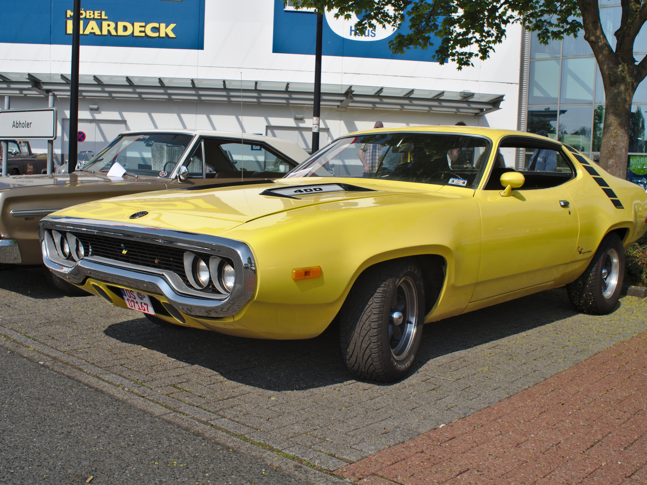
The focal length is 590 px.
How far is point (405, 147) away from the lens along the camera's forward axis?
14.7ft

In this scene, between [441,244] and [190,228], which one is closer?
[190,228]

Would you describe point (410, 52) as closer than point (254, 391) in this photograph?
No

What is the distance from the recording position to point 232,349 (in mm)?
3918

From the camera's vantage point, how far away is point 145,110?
58.9ft

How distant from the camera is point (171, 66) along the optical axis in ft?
58.5

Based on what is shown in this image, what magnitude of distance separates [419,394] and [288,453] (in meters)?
1.00

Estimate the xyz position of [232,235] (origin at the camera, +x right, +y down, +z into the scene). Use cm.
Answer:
(-42, -3, 274)

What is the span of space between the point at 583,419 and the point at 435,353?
120cm

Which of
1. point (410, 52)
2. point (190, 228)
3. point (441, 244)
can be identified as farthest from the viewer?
point (410, 52)

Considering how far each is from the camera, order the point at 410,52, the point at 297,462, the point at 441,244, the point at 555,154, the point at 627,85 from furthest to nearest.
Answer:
the point at 410,52, the point at 627,85, the point at 555,154, the point at 441,244, the point at 297,462

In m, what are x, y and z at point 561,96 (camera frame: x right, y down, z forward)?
(7.94, -4.86, 19.66)

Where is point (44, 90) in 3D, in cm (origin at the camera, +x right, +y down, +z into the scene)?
(-814, -443, 1716)

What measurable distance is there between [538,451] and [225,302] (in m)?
1.55

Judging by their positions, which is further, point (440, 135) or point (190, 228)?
point (440, 135)

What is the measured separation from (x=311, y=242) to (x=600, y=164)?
19.6 ft

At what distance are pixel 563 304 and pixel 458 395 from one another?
9.55 feet

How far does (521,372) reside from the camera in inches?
144

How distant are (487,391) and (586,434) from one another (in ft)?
2.05

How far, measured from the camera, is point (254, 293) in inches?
106

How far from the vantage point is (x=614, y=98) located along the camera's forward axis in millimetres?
7343

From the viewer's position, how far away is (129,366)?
139 inches

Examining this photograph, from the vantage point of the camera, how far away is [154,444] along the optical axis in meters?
2.54
